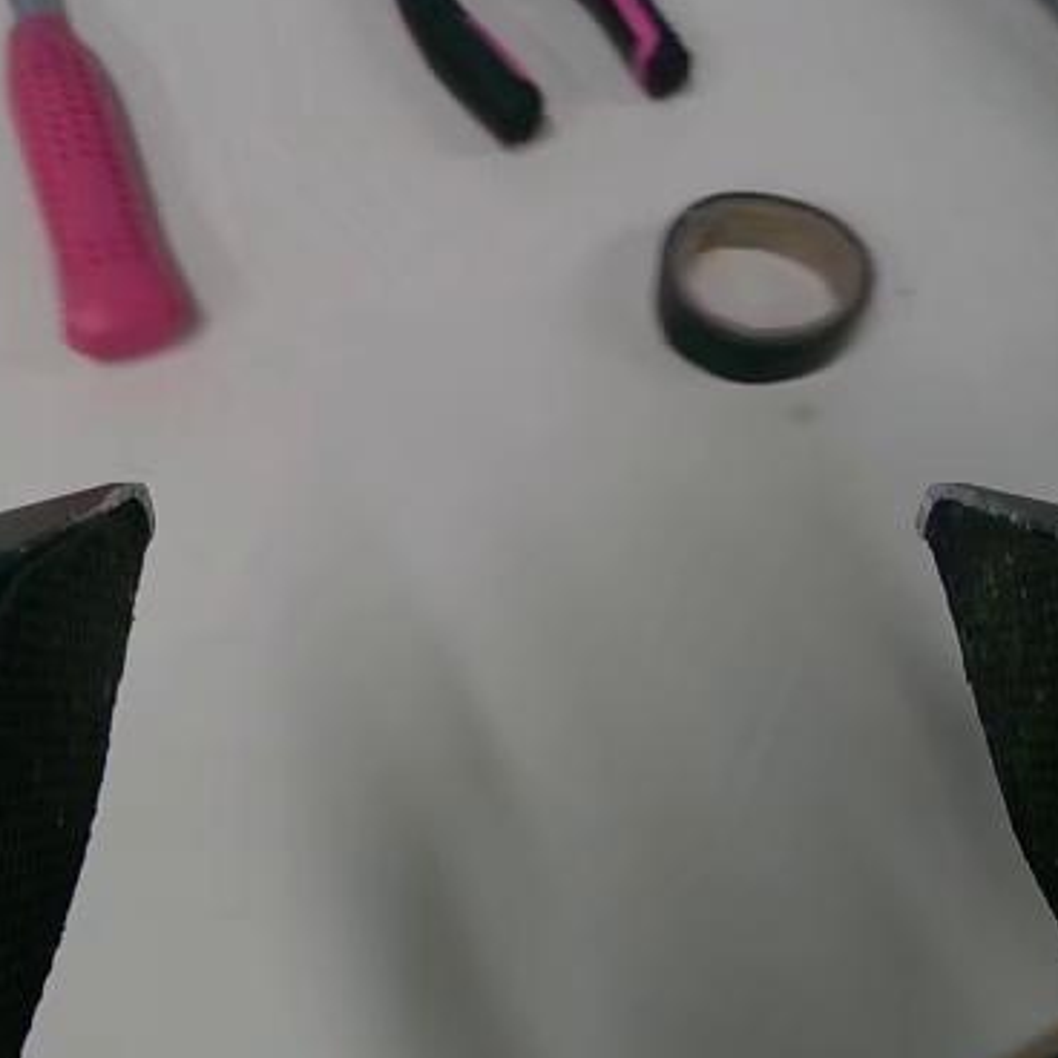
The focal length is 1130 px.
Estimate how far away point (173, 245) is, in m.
0.24
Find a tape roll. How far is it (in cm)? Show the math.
Location: (789, 228)
Edges: (658, 272), (865, 306)
Apparent span = √((865 − 658)² + (306 − 272)²) = 210 px
True span ≈ 4.0 cm
Depth = focal length × true span / apparent span = 1130 × 4.0 / 210 = 21.5 cm
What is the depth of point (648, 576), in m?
0.19
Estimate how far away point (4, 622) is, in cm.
7.1
